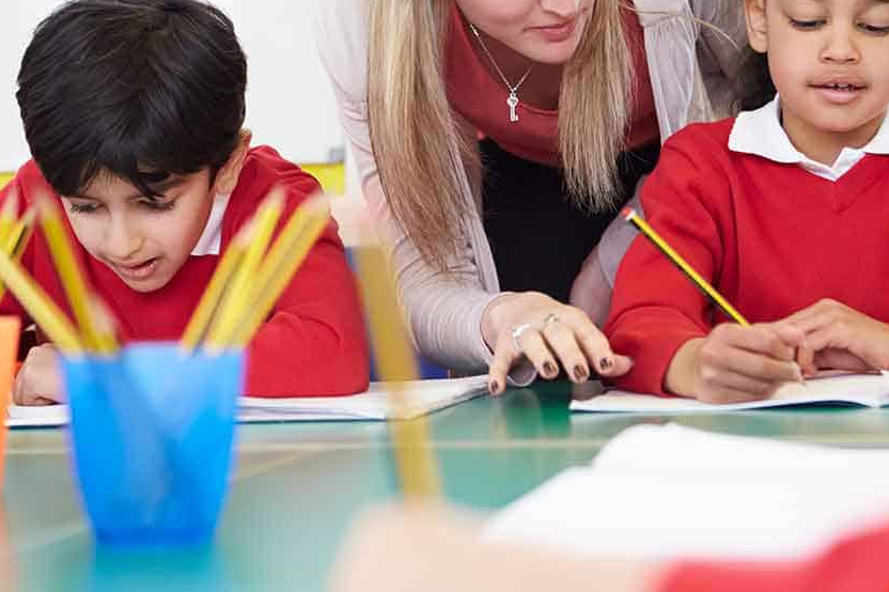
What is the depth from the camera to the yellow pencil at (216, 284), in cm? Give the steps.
Opposite edges: (245, 236), (189, 349)
Real size across the view ≈ 5.9 cm
Size in the image = √((245 - 189)² + (349 - 236)²) = 126 px
Focal length ≈ 1570 px
Depth = focal length · real size / size in the image = 1570 · 5.9 / 126 = 73.5 cm
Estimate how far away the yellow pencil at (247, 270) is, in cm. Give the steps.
Opposite edges: (275, 189), (228, 349)
Real size across the view ≈ 7.7 cm
Size in the image = √((275 - 228)² + (349 - 189)²) = 167 px
Depth = focal length · real size / size in the image = 1570 · 7.7 / 167 = 72.4 cm
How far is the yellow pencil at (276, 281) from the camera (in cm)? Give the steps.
Opposite edges: (325, 197), (226, 345)
Real size across the view ≈ 7.9 cm
Size in the image = √((325 - 226)² + (345 - 197)²) = 178 px
Depth = focal length · real size / size in the image = 1570 · 7.9 / 178 = 69.7 cm
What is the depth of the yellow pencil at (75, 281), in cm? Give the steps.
Opposite edges: (52, 203), (104, 354)
Real size across the view ≈ 6.6 cm
Size in the image = √((104 - 52)² + (354 - 203)²) = 160 px
Depth = focal length · real size / size in the image = 1570 · 6.6 / 160 = 64.8 cm
